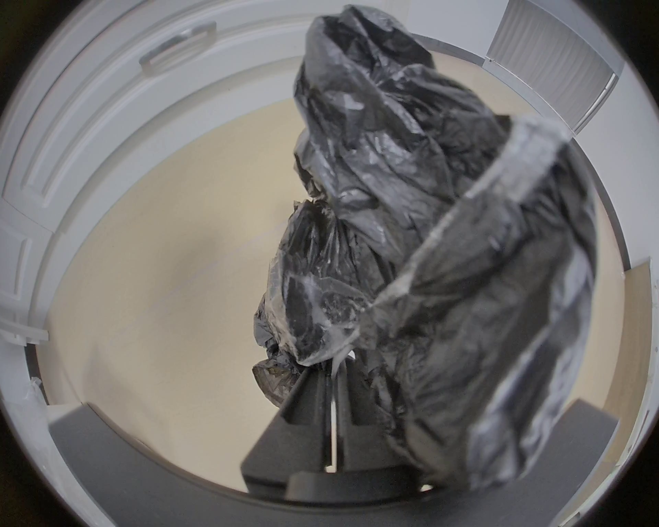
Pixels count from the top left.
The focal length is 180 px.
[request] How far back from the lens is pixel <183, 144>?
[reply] The depth of pixel <183, 144> is 8.7 inches.
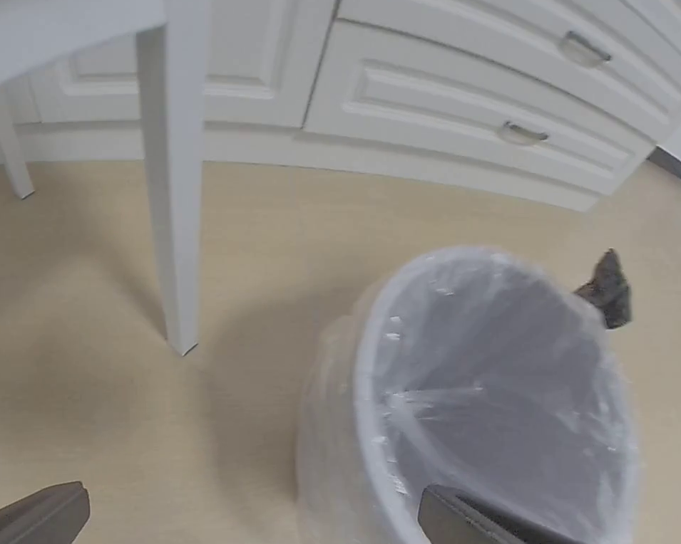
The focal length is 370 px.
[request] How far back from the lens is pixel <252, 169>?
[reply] The depth of pixel <252, 169> is 23.8 inches.
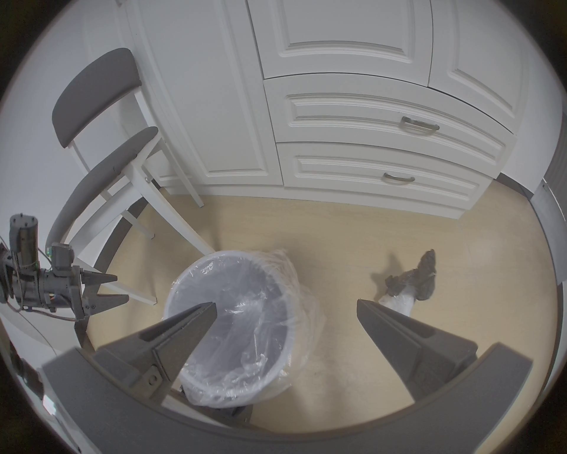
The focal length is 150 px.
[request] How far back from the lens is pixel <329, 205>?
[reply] The depth of pixel <329, 205> is 23.6 inches.
